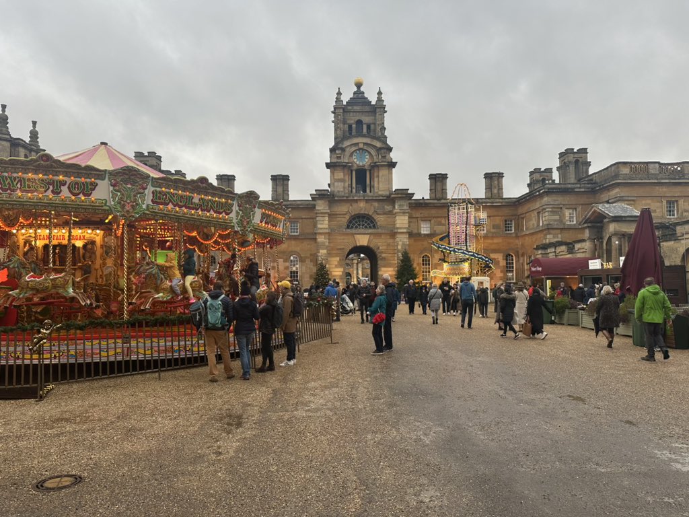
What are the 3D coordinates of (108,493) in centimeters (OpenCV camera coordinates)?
(-204, 203, 377)

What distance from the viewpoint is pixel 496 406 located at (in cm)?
612

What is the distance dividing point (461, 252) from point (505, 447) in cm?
2872

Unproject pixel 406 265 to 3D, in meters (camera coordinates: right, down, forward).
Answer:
(5.67, 0.65, 40.19)

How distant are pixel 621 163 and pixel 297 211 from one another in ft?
93.2

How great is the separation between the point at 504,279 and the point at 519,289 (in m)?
31.2

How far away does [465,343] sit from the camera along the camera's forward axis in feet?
38.7

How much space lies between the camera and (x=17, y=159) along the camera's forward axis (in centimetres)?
974

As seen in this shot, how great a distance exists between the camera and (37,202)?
32.5ft

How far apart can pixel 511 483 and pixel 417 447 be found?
3.54ft

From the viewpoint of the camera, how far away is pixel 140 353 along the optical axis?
9.15 m

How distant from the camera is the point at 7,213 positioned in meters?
11.6

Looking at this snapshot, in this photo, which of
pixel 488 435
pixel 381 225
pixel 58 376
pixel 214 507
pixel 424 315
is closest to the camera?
pixel 214 507

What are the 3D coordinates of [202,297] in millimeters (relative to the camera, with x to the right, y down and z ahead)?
(-3687, 1002, 11297)

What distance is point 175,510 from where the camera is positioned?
11.4ft

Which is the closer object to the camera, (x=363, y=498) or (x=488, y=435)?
(x=363, y=498)

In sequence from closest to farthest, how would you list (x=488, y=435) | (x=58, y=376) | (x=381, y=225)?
(x=488, y=435)
(x=58, y=376)
(x=381, y=225)

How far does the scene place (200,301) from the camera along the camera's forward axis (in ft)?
27.0

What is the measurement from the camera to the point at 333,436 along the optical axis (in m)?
5.03

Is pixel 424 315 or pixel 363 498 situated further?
pixel 424 315

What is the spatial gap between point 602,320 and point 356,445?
29.5 ft

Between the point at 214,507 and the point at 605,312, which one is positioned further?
the point at 605,312

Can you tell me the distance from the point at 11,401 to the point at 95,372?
2.02 meters
